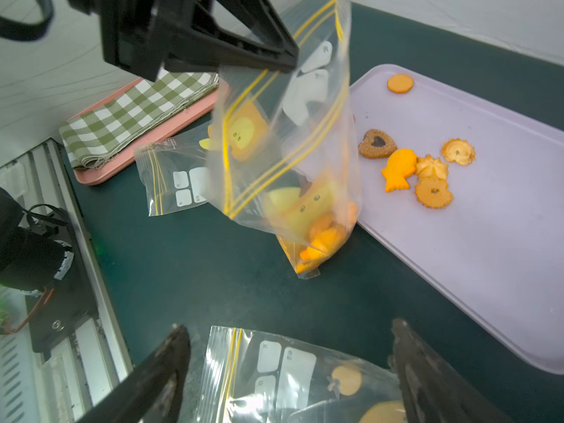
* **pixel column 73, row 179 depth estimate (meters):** 0.435
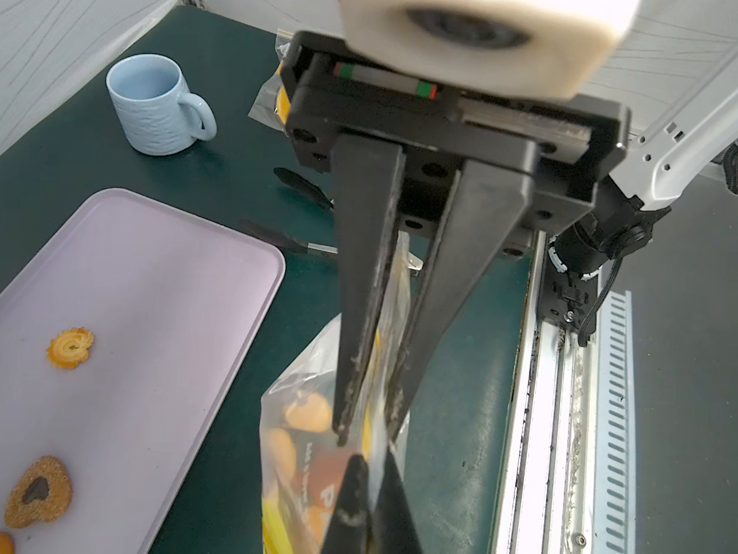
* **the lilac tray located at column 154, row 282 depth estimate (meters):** 0.456
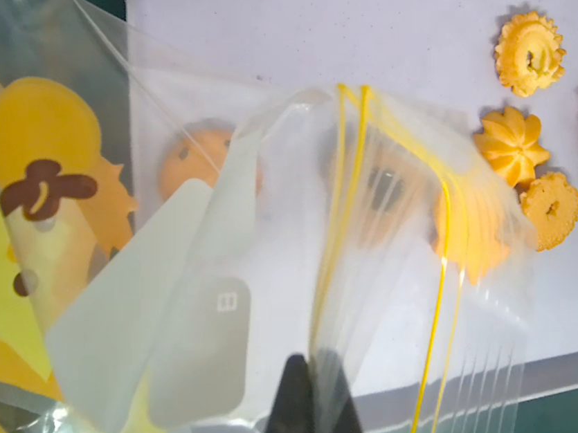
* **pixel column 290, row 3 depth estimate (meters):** 0.193
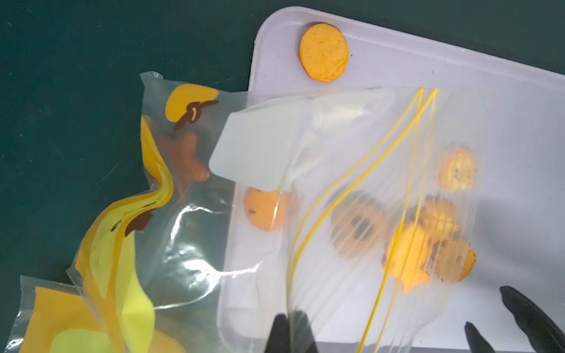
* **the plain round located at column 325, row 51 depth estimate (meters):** 0.235
